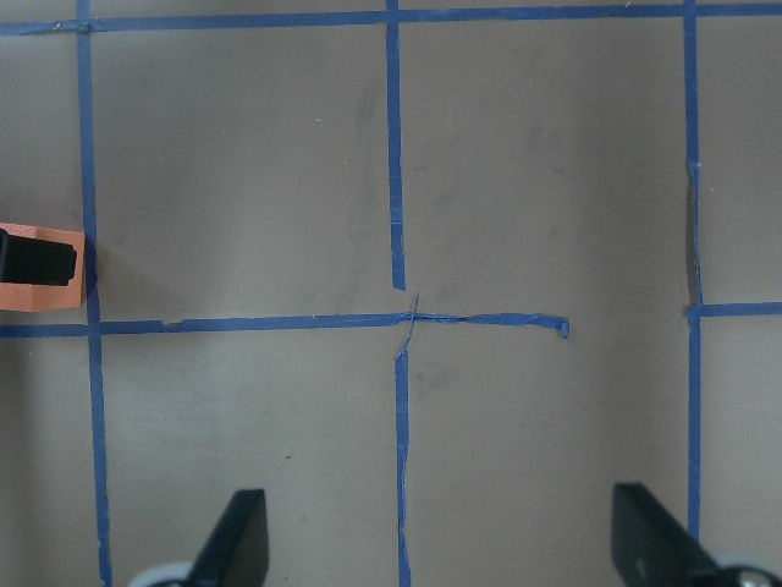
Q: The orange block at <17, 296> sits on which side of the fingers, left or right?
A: left
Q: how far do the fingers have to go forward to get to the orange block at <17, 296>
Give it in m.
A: 0.222 m
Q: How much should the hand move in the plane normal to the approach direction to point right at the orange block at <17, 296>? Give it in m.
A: left by 0.267 m, up by 0.034 m
